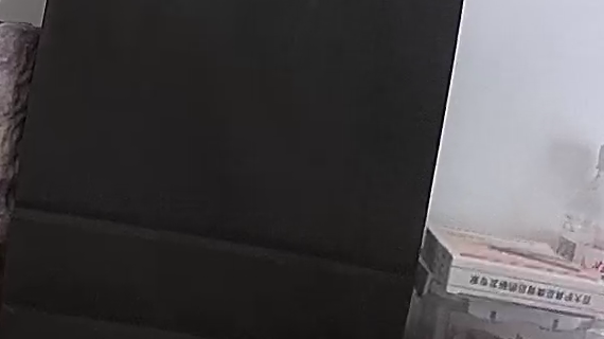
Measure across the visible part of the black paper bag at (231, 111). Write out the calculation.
True size ≈ 24.8 cm
Endpoints: (34, 76), (437, 148)
Size in pixels = √((437 − 34)² + (148 − 76)²) = 409 px
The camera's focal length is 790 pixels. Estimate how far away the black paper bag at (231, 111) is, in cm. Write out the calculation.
Depth = focal length × true size ÷ size in pixels = 790 × 24.8 ÷ 409 = 47.9 cm
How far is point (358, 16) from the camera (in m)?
0.453
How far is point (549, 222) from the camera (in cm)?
58.9
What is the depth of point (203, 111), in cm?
46.8
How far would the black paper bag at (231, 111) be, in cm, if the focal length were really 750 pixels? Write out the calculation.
Depth = focal length × true size ÷ size in pixels = 750 × 24.8 ÷ 409 = 45.5 cm
